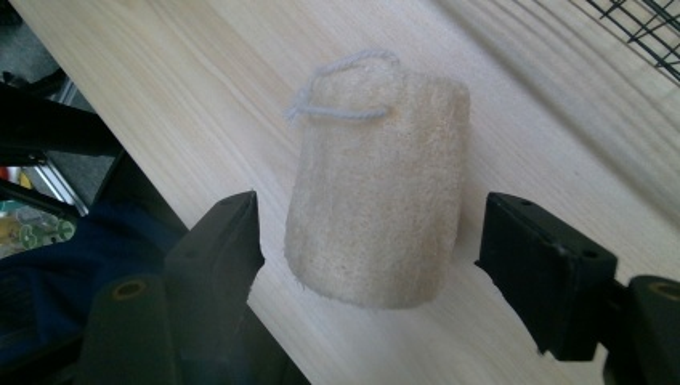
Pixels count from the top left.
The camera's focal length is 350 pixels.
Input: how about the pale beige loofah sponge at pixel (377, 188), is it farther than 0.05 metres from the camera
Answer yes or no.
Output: Yes
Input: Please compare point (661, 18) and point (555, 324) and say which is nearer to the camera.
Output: Point (555, 324)
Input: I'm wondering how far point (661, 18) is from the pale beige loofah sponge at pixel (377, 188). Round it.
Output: ~0.12 metres
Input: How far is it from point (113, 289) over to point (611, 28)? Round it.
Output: ~0.18 metres
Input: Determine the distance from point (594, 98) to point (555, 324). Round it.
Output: ~0.11 metres
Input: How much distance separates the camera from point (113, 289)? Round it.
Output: ~0.06 metres
